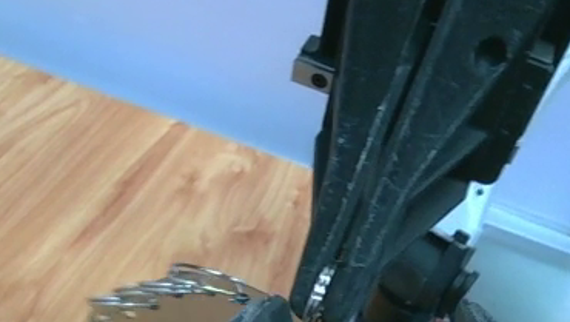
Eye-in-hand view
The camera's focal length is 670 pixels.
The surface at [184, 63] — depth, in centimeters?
About 89 cm from the camera.
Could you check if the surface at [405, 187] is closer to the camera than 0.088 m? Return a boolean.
False
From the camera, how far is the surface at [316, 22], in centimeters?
I'd estimate 82 cm.
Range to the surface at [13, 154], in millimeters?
The camera is 724 mm from the surface at [13, 154].
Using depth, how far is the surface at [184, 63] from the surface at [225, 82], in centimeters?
Around 6 cm, point to point.
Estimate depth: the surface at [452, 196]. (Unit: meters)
It's 0.21 m away.
